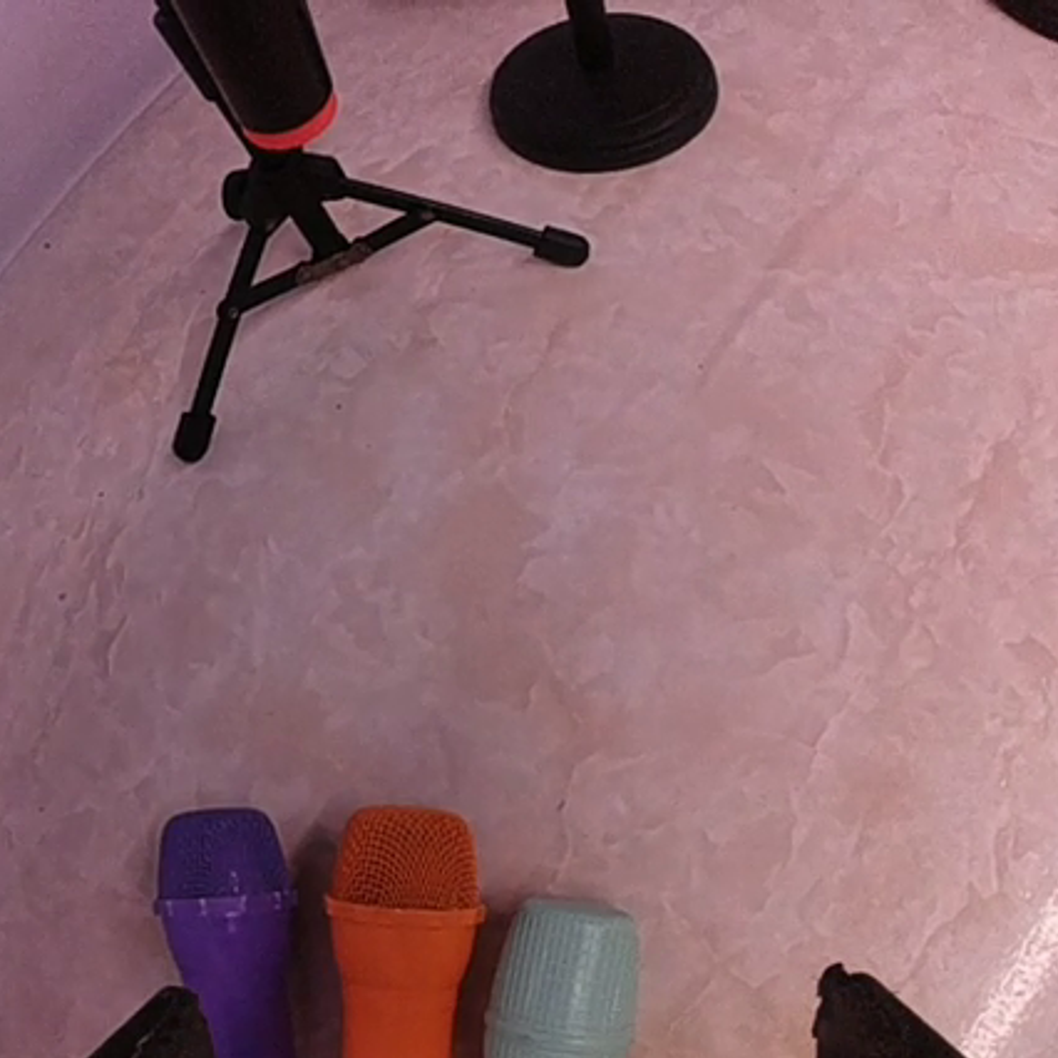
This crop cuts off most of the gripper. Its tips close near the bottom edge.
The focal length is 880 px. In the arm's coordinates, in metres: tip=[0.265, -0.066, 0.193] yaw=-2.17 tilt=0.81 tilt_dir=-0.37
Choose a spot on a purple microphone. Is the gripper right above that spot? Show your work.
Purple microphone: at (229, 969)
Where the gripper would land: (651, 935)
Error right in the picture ≈ -0.129 m
Error up in the picture ≈ -0.012 m
Picture right, in the arm's axes = (cos(yaw), sin(yaw)) = (cos(-2.17), sin(-2.17)) = (-0.564, -0.826)
Picture up, in the arm's axes = (-sin(yaw), cos(yaw)) = (0.826, -0.564)
Move = error right × picture right + error up × picture up = -0.129 × (-0.564, -0.826) + (-0.012) × (0.826, -0.564) = (0.063, 0.113) m
Target = tip + move = (0.265, -0.066) + (0.063, 0.113) = (0.328, 0.047) m
Length of the move = √(0.063² + 0.113²) = 0.129 m
Lined up (within 0.02 m)? 0.129 ≥ 0.02, so no
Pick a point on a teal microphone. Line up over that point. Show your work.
Teal microphone: at (552, 1019)
Where the gripper would land: (651, 935)
Error right in the picture ≈ -0.025 m
Error up in the picture ≈ -0.022 m
Picture right, in the arm's axes = (cos(yaw), sin(yaw)) = (cos(-2.17), sin(-2.17)) = (-0.564, -0.826)
Picture up, in the arm's axes = (-sin(yaw), cos(yaw)) = (0.826, -0.564)
Move = error right × picture right + error up × picture up = -0.025 × (-0.564, -0.826) + (-0.022) × (0.826, -0.564) = (-0.004, 0.033) m
Target = tip + move = (0.265, -0.066) + (-0.004, 0.033) = (0.261, -0.033) m
Length of the move = √((-0.004)² + 0.033²) = 0.033 m
Already lined up (within 0.02 m)? 0.033 ≥ 0.02, so no
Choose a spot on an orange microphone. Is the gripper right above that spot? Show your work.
Orange microphone: at (398, 969)
Where the gripper would land: (651, 935)
Error right in the picture ≈ -0.070 m
Error up in the picture ≈ -0.008 m
Picture right, in the arm's axes = (cos(yaw), sin(yaw)) = (cos(-2.17), sin(-2.17)) = (-0.564, -0.826)
Picture up, in the arm's axes = (-sin(yaw), cos(yaw)) = (0.826, -0.564)
Move = error right × picture right + error up × picture up = -0.070 × (-0.564, -0.826) + (-0.008) × (0.826, -0.564) = (0.033, 0.062) m
Target = tip + move = (0.265, -0.066) + (0.033, 0.062) = (0.298, -0.004) m
Length of the move = √(0.033² + 0.062²) = 0.070 m
Lined up (within 0.02 m)? 0.070 ≥ 0.02, so no
